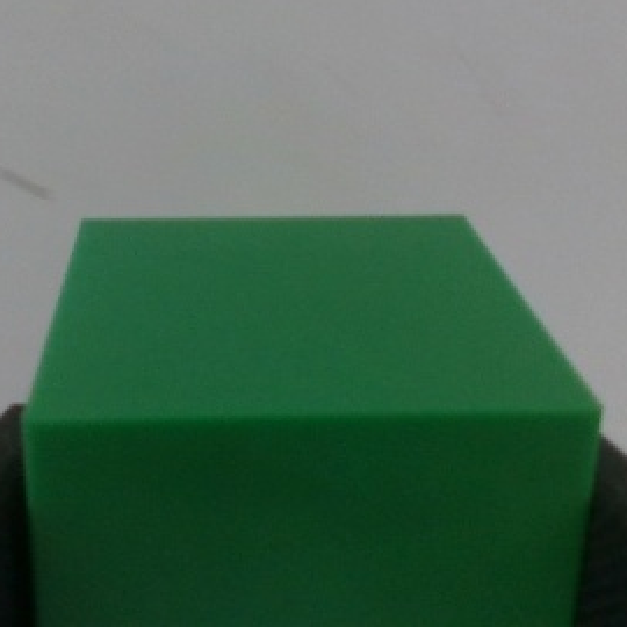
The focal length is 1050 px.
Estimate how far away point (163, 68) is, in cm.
23.2
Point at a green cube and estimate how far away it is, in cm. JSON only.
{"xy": [314, 409], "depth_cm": 9.7}
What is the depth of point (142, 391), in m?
0.10
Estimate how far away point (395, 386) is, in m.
0.10
